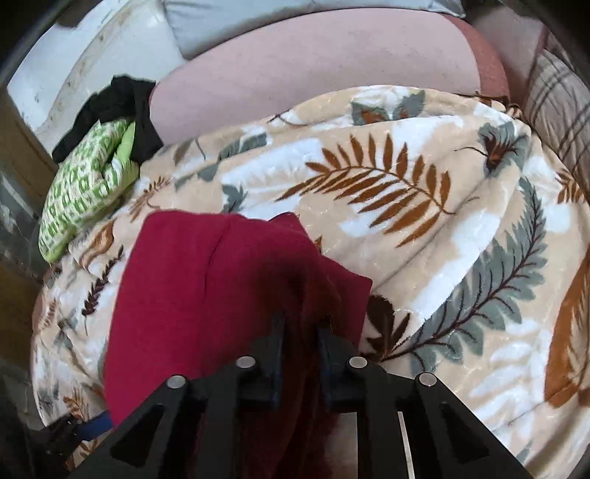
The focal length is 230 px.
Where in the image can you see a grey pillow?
(207,26)

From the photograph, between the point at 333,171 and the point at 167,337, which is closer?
the point at 167,337

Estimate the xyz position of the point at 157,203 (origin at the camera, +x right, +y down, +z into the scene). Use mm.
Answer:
(-213, -89, 292)

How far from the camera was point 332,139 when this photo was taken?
22.1 cm

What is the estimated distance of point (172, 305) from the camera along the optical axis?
141 millimetres

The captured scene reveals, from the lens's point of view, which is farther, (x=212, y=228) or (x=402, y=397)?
(x=212, y=228)

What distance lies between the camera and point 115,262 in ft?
0.920

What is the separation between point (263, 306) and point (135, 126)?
53.6 cm

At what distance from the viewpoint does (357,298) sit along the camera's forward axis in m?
0.136

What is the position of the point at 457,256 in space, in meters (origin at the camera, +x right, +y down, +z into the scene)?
(0.110, -0.004, 0.128)

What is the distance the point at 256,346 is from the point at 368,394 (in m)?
0.049

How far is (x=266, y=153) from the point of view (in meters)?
0.248

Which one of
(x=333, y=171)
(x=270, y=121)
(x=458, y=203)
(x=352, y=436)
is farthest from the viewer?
(x=270, y=121)

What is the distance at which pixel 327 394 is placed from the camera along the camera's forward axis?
68 mm

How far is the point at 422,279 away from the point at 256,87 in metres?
0.358

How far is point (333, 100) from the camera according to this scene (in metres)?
0.262

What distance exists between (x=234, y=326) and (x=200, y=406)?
5.8 cm

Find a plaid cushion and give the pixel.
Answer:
[560, 107]

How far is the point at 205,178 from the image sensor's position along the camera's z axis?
27.1 cm

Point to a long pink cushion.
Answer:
(332, 55)
